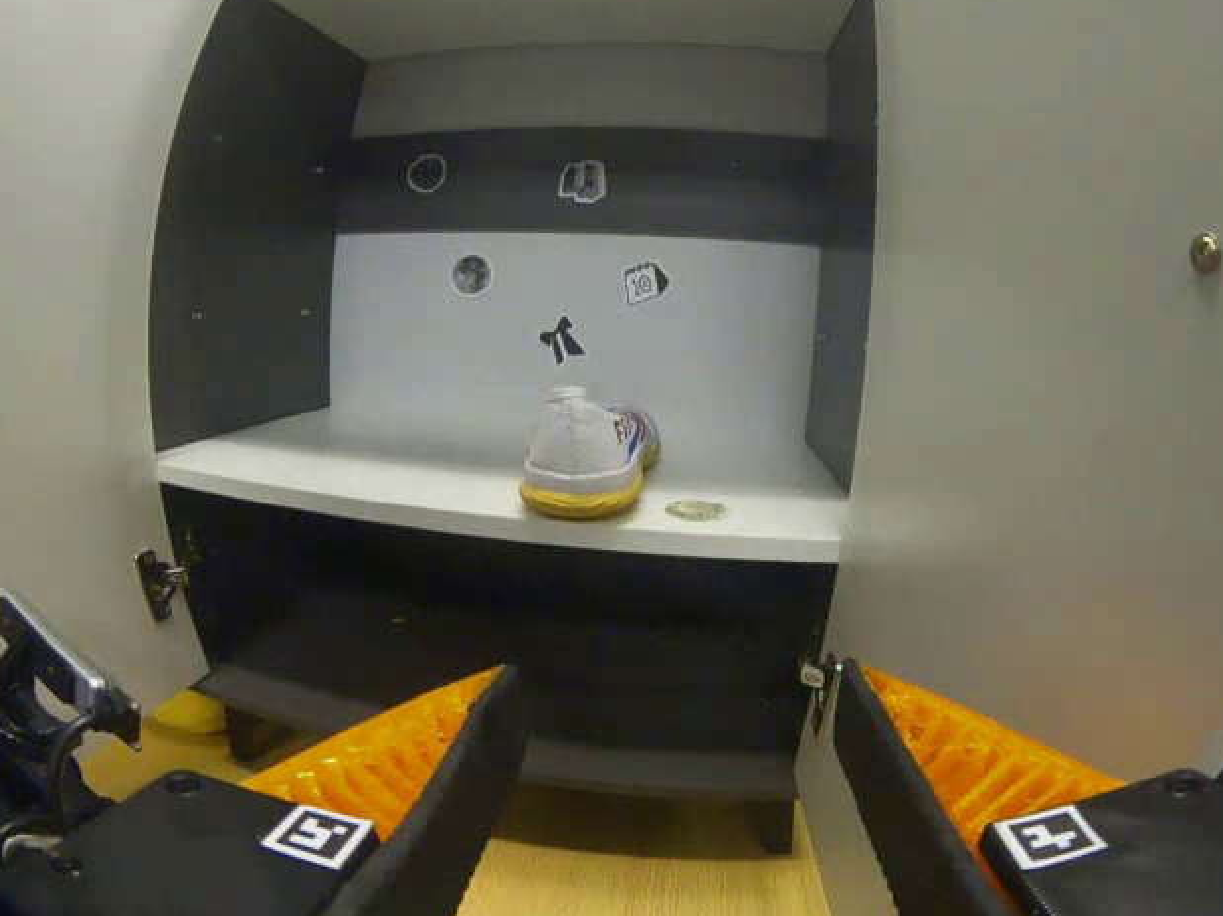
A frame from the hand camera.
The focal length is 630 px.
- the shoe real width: 0.07 m.
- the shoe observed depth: 0.34 m.
